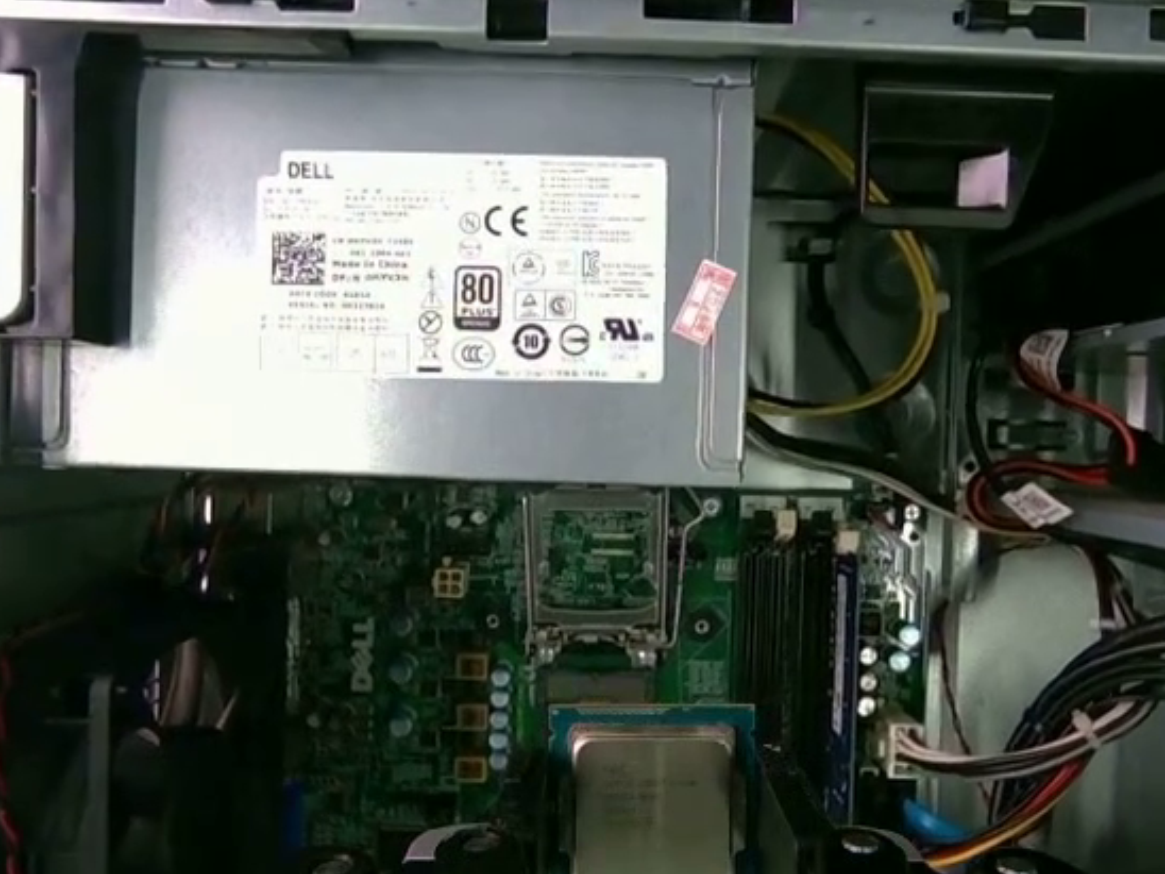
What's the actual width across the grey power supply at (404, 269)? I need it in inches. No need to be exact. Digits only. 3
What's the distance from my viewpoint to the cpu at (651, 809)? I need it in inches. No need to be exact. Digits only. 6
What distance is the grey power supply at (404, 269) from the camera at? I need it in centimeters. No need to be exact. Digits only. 16
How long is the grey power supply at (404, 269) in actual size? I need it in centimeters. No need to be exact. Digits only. 11
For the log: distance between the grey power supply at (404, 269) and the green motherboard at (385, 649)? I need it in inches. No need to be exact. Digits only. 7
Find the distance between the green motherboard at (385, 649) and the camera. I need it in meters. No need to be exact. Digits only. 0.30
